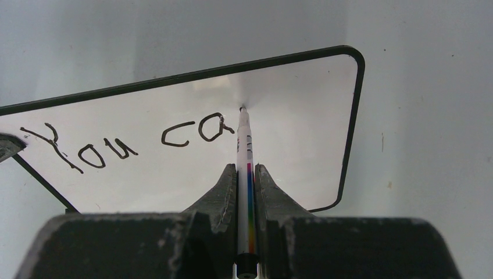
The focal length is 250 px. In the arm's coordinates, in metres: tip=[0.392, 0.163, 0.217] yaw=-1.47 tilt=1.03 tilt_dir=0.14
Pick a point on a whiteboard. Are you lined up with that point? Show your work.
Whiteboard: pixel (298, 89)
Going straight down, the gripper lands at: (259, 172)
Error right in the picture ≈ 0.035 m
Error up in the picture ≈ 0.062 m
Picture right, in the arm's axes = (cos(yaw), sin(yaw)) = (cos(-1.47), sin(-1.47)) = (0.101, -0.995)
Picture up, in the arm's axes = (-sin(yaw), cos(yaw)) = (0.995, 0.101)
Move = error right · picture right + error up · picture up = 0.035 · (0.101, -0.995) + 0.062 · (0.995, 0.101) = (0.065, -0.029) m
New position = tip + move = (0.392, 0.163) + (0.065, -0.029) = (0.457, 0.134) m
Distance to move = √(0.065² + (-0.029)²) = 0.071 m
Lined up (within 0.02 m)? 0.071 ≥ 0.02, so no
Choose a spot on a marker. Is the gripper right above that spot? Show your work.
Marker: pixel (247, 258)
Going straight down, the gripper lands at: (259, 172)
Error right in the picture ≈ 0.005 m (measured in the arm's xy plane; from this camera angle, the point appears left of the landing spot)
Error up in the picture ≈ -0.032 m
Picture right, in the arm's axes = (cos(yaw), sin(yaw)) = (cos(-1.47), sin(-1.47)) = (0.101, -0.995)
Picture up, in the arm's axes = (-sin(yaw), cos(yaw)) = (0.995, 0.101)
Move = error right · picture right + error up · picture up = 0.005 · (0.101, -0.995) + (-0.032) · (0.995, 0.101) = (-0.031, -0.008) m
New position = tip + move = (0.392, 0.163) + (-0.031, -0.008) = (0.361, 0.155) m
Distance to move = √((-0.031)² + (-0.008)²) = 0.032 m
Lined up (within 0.02 m)? 0.032 ≥ 0.02, so no
